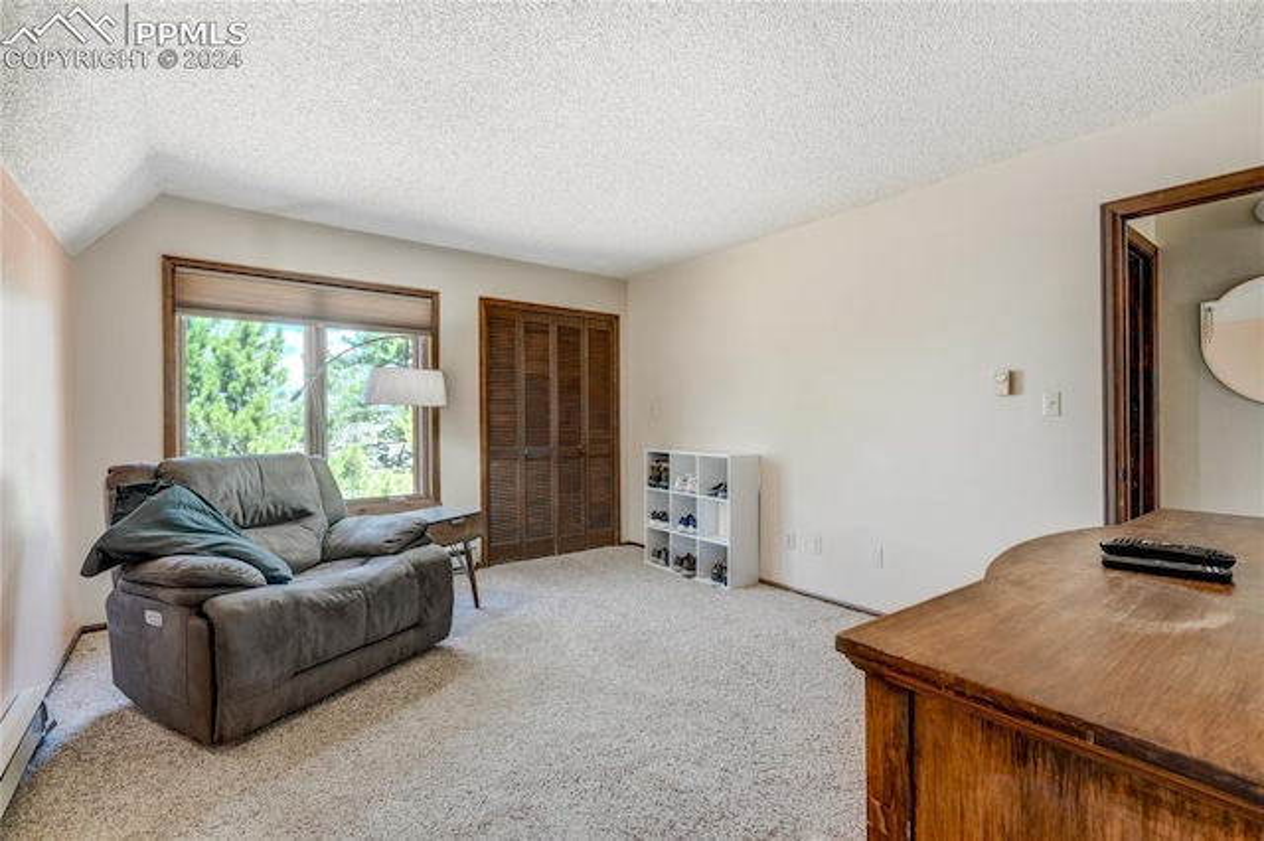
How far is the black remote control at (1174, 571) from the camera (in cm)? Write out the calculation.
Opposite edges: (1101, 562), (1232, 577)
Actual span across the line of sight ≈ 29.1 cm
Span in pixels = √((1232 − 1101)² + (577 − 562)²) = 132 px
Focal length ≈ 590 px
Distance from the camera = focal length × actual span / span in pixels = 590 × 29.1 / 132 = 130.1 cm
